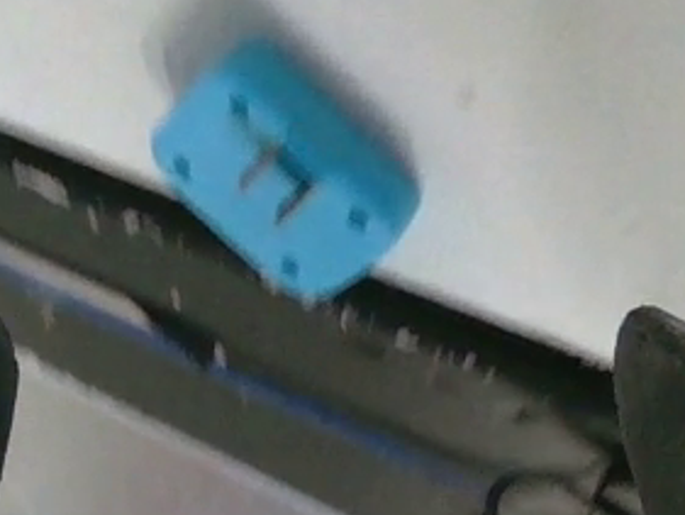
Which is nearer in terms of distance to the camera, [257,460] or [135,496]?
[257,460]

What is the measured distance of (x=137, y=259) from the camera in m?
0.357

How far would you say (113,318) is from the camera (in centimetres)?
38.9

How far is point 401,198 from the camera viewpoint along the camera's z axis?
262 millimetres

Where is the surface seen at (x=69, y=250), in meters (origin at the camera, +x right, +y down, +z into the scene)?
(-0.098, -0.003, 0.375)

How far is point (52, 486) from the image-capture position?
552mm

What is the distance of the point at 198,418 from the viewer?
40.6 centimetres

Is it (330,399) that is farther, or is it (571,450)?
(330,399)

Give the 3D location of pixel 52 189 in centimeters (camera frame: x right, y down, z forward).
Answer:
(-9.9, -2.3, 35.5)

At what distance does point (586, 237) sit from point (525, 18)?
0.060 meters

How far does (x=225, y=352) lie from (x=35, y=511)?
0.284m

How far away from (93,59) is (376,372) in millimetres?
127

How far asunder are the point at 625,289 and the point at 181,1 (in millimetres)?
131

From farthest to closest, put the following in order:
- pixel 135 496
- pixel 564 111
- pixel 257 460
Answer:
pixel 135 496, pixel 257 460, pixel 564 111

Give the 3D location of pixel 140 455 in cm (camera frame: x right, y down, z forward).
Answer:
(-8.9, 8.6, 46.4)

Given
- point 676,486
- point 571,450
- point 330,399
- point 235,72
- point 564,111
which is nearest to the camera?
point 676,486

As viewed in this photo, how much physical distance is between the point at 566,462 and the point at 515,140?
0.113m

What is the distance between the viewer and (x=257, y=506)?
436 mm

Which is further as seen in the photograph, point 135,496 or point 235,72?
point 135,496

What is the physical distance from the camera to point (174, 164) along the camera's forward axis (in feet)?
0.933

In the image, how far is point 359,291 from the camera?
311 mm

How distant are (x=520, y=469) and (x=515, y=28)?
15.4 centimetres

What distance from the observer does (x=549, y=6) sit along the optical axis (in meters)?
0.212
